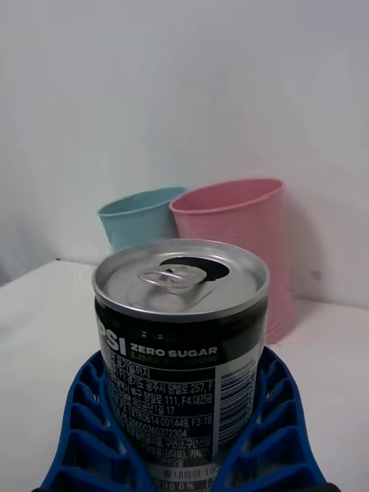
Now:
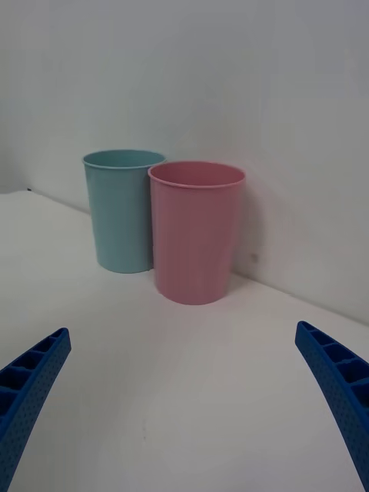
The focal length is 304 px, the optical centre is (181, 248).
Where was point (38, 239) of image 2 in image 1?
[71, 307]
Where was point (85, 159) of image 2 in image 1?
[100, 211]
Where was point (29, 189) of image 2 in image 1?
[58, 259]
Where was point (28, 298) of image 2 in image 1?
[67, 379]
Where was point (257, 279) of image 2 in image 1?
[325, 300]
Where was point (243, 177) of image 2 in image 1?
[280, 183]
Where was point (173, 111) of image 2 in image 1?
[182, 138]
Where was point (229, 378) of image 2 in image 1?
[339, 445]
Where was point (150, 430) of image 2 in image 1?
out of view
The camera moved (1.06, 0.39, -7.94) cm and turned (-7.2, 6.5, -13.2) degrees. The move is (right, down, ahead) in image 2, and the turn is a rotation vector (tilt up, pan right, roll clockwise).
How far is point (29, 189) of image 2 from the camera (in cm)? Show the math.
In image 1: (58, 259)
Lens distortion: small
With the camera's turn undone = (58, 259) rotated by (7.2, -6.5, 13.2) degrees = (20, 186)
Shift in x = 20 − 29 = -9 px, too small to triangulate
Estimated depth ≈ 107.1 cm
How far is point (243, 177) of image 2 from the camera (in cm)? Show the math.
In image 1: (280, 183)
Lens distortion: small
With the camera's turn undone = (280, 183) rotated by (7.2, -6.5, 13.2) degrees = (262, 166)
Shift in x = 262 − 243 = 19 px
Pixels from centre = 262 − 181 = 81 px
Depth = (focal length × move right − pixels from centre × move ahead) ÷ shift = (304 × 1.06 − 81 × (-7.94)) ÷ 19 = (322.24 − (-643.14)) ÷ 19 = 965.38 ÷ 19 = 50.8 cm
